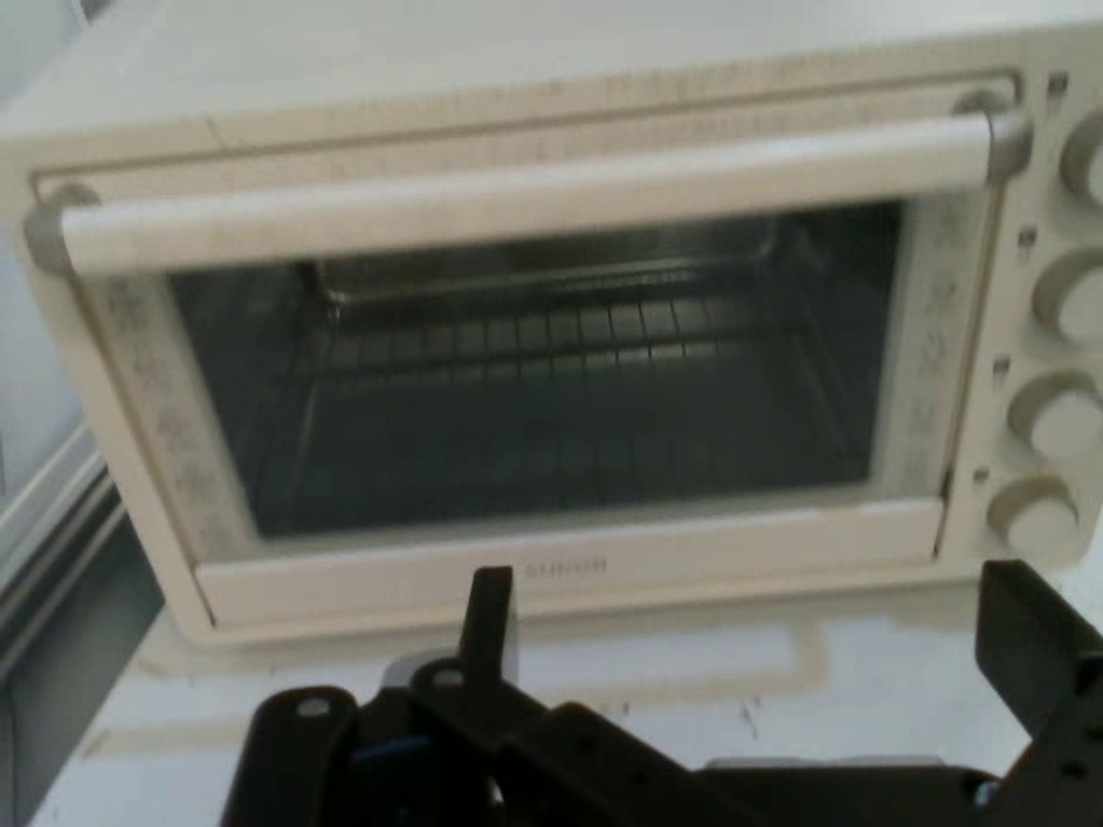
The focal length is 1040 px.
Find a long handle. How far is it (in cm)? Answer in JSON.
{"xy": [519, 181], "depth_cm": 39.3}
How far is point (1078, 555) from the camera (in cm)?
51.6
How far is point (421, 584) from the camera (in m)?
0.520
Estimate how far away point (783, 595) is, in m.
0.556
